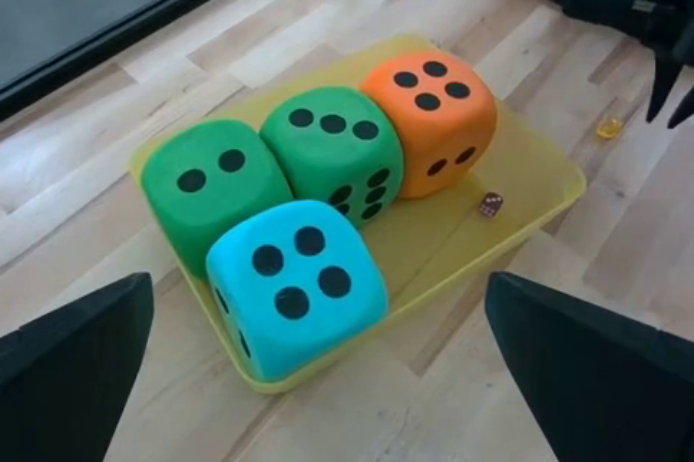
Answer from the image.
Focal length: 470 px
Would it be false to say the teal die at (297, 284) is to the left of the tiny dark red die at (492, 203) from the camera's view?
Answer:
No.
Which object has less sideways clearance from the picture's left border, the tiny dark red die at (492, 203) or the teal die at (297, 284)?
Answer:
The teal die.
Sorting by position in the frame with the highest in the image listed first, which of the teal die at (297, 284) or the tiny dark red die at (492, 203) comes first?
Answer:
The tiny dark red die.
